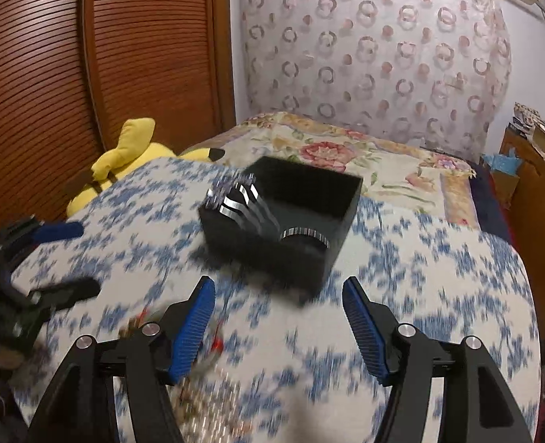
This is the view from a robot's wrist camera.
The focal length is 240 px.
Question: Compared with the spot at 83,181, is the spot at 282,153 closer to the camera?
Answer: no

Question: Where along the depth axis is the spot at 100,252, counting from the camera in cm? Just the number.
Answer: 25.7

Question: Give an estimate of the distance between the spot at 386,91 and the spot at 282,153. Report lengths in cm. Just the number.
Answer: 122.0

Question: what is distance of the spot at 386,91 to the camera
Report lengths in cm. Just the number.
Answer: 157.7

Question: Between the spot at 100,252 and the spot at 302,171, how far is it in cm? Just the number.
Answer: 27.8

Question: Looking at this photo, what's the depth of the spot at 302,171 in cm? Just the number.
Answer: 28.2

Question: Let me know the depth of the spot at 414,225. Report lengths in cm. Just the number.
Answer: 27.3

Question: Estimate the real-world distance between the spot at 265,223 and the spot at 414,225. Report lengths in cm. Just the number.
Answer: 18.9

